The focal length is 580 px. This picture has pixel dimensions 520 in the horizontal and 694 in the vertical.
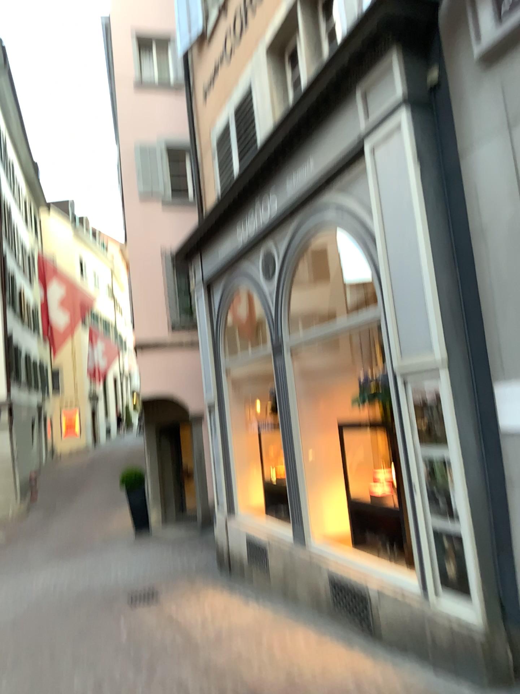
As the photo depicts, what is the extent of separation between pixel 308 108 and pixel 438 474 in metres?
2.97

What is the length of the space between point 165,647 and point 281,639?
957mm

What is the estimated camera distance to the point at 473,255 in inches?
142

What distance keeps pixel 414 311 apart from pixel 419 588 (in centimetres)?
193

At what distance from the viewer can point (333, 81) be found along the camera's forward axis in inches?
170

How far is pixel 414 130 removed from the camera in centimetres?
378

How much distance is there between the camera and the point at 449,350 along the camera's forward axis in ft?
11.8

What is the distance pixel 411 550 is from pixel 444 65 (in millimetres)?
3274

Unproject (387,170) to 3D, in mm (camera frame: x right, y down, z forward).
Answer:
(893, -1170, 3996)

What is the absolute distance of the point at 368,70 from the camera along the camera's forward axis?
4.11 metres

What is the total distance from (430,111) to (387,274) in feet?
3.62

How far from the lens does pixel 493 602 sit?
344 centimetres

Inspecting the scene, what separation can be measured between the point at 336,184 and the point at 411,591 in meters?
3.14

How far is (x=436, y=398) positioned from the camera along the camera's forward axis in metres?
3.72

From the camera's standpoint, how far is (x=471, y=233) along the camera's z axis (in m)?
3.62

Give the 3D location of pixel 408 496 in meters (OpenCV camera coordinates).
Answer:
(1.02, 1.06, 3.91)

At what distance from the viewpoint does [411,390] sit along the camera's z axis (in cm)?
387

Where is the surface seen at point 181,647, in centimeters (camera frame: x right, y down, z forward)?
(-63, 250, 466)
